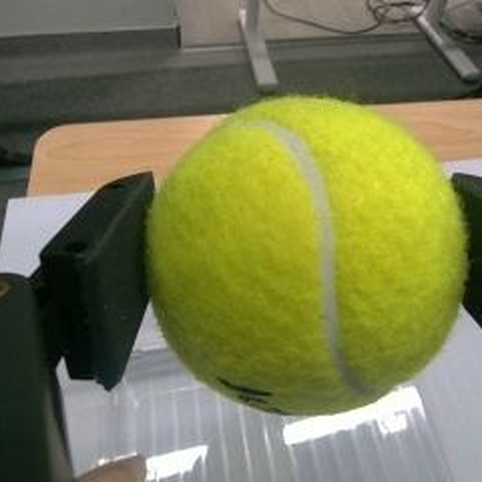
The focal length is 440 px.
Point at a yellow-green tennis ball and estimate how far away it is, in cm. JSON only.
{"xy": [306, 264], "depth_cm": 7.6}
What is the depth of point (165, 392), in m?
0.209
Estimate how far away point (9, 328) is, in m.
0.065
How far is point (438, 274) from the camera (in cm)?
8.3
